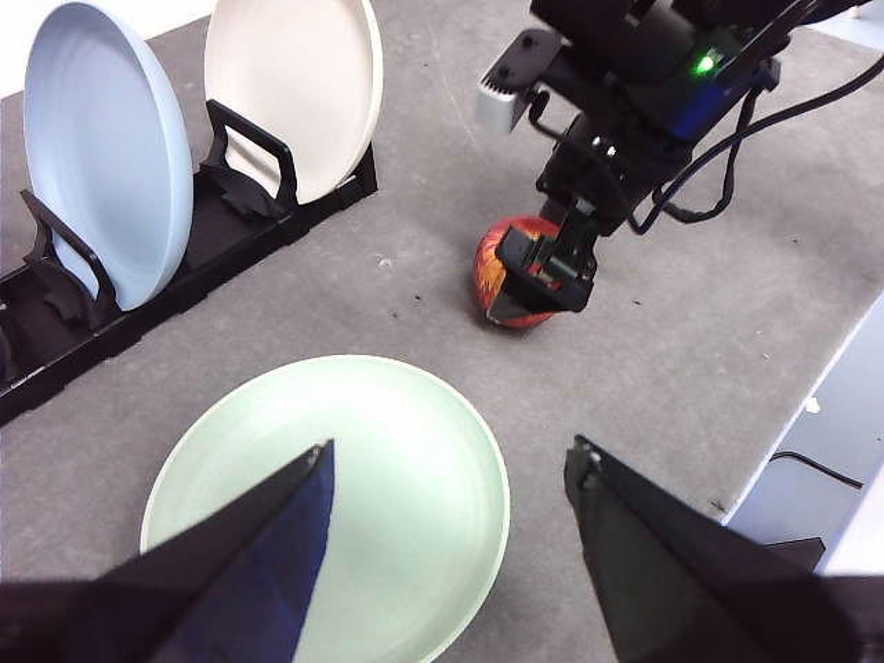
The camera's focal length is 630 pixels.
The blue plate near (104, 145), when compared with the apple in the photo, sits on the left.
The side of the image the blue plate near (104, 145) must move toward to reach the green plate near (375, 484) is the right.
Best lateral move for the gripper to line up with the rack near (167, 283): left.
